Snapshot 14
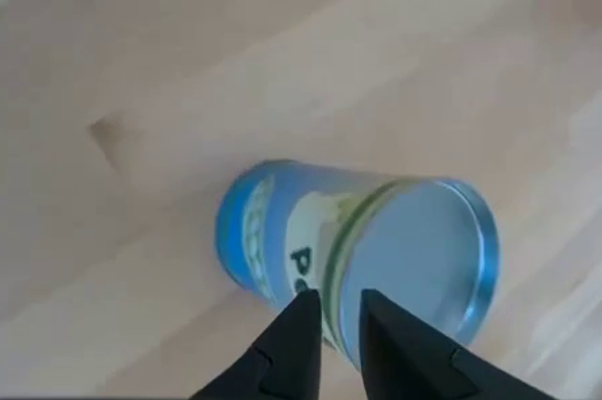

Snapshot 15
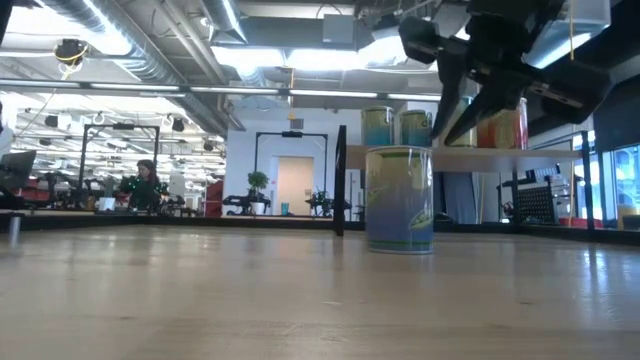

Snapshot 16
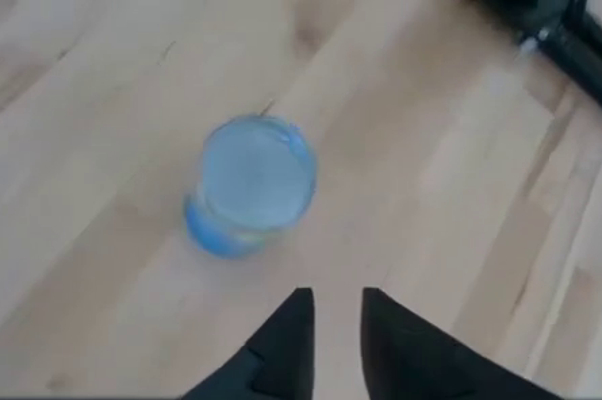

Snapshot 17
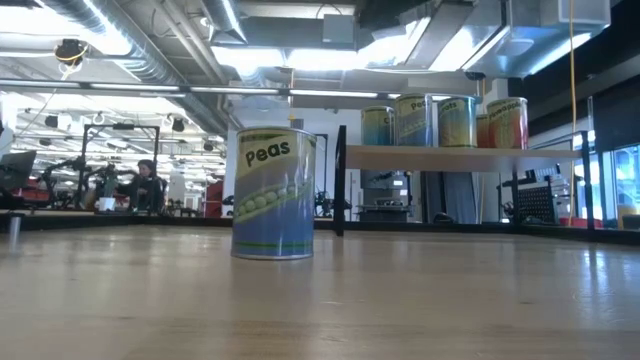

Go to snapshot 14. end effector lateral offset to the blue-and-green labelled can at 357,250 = Right 9mm.
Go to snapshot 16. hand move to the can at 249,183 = Left 33mm / up 1mm / forward 145mm.
